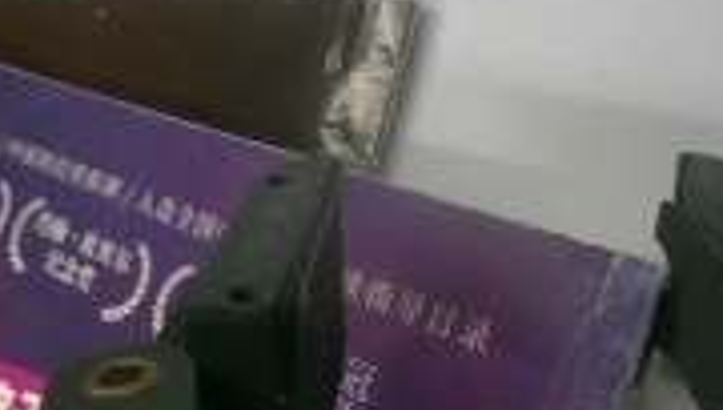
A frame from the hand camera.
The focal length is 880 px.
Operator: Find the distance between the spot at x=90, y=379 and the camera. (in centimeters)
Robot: From where the picture was taken, the spot at x=90, y=379 is about 6.8 centimeters away.
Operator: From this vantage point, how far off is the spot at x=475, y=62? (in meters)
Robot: The distance between the lens and the spot at x=475, y=62 is 0.141 meters.
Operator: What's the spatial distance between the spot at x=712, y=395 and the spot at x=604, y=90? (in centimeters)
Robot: The distance separating the spot at x=712, y=395 and the spot at x=604, y=90 is roughly 6.0 centimeters.
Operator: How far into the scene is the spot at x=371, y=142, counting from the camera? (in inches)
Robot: Along the camera's viewing axis, the spot at x=371, y=142 is 5.6 inches out.
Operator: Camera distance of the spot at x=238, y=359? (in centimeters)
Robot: From the lens, the spot at x=238, y=359 is about 7.0 centimeters away.
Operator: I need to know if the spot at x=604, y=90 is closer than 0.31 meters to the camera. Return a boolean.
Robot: True
